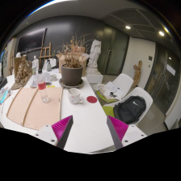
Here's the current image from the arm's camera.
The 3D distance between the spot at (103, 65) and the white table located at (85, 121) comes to 130 in.
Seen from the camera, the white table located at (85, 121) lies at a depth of 16 in.
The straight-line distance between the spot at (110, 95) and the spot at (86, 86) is 21 in.
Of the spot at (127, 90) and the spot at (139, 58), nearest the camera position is the spot at (127, 90).
